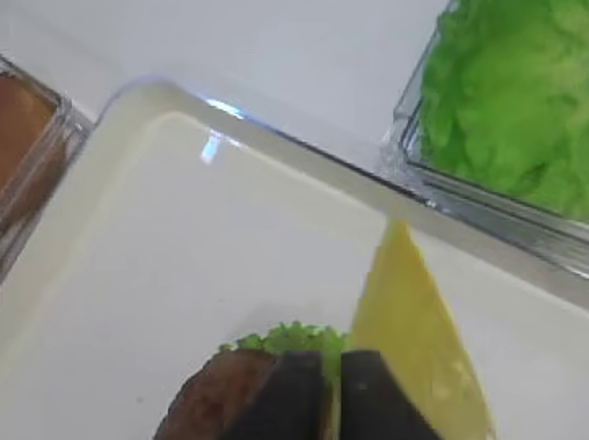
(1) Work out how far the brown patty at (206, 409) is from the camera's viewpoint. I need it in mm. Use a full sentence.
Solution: The camera sees the brown patty at (206, 409) at a depth of 343 millimetres.
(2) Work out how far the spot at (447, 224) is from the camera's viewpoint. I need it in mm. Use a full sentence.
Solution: The camera sees the spot at (447, 224) at a depth of 351 millimetres.
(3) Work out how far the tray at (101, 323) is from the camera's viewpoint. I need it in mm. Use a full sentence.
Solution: The camera sees the tray at (101, 323) at a depth of 433 millimetres.
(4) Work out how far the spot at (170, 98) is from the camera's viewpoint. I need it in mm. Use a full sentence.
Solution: The camera sees the spot at (170, 98) at a depth of 450 millimetres.
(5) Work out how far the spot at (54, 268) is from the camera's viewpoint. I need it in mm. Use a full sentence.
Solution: The camera sees the spot at (54, 268) at a depth of 453 millimetres.
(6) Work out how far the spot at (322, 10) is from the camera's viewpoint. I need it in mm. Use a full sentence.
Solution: The camera sees the spot at (322, 10) at a depth of 441 millimetres.
